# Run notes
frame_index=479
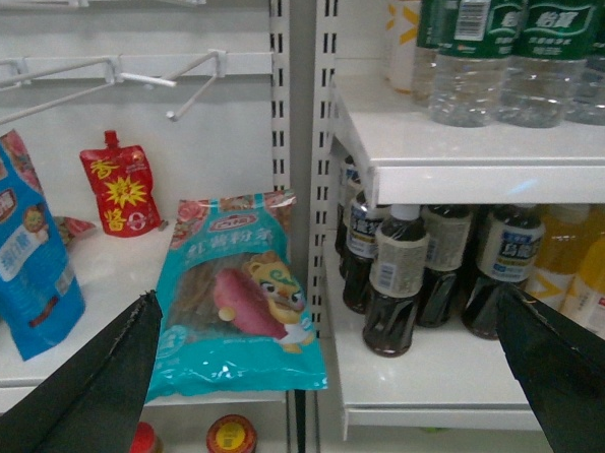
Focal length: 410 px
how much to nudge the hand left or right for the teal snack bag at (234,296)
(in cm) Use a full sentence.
Lining my fingers up with the teal snack bag at (234,296) takes a sideways move of 7.0 centimeters left.
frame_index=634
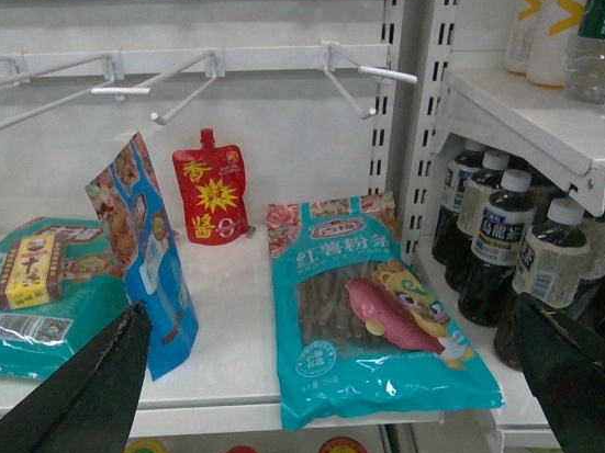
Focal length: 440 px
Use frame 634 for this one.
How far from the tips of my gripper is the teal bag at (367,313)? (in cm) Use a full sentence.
The straight-line distance between the gripper tips and the teal bag at (367,313) is 38.5 centimeters.
